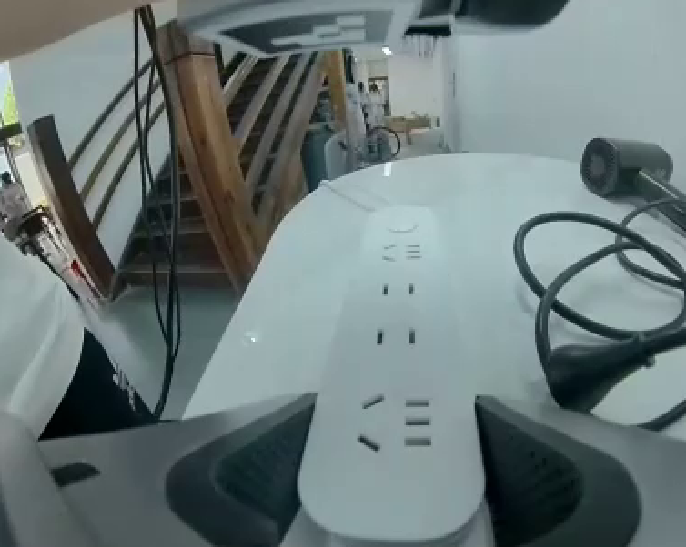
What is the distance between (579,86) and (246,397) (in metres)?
0.908

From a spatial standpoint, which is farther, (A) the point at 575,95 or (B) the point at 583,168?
(A) the point at 575,95

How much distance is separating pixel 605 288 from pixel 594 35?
0.712m

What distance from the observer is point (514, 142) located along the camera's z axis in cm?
101.0

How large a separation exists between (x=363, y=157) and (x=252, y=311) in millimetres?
3225

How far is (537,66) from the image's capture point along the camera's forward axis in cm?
66.2

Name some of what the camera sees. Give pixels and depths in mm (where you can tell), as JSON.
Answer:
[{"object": "white power strip", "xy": [395, 337]}, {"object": "wooden staircase", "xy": [224, 155], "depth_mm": 989}]

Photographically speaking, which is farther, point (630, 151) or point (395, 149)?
point (395, 149)

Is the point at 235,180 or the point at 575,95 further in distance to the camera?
the point at 235,180

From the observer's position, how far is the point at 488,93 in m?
1.296

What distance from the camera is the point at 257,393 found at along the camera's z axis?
0.436ft

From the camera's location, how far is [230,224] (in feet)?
3.646

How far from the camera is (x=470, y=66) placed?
64.12 inches

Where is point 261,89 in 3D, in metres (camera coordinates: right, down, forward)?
(-0.451, -0.929, 1.255)

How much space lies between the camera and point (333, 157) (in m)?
2.129

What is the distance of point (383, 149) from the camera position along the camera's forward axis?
341.0cm

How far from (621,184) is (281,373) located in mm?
392

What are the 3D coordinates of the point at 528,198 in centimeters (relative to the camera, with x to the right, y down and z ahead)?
(21.3, -8.7, 26.7)
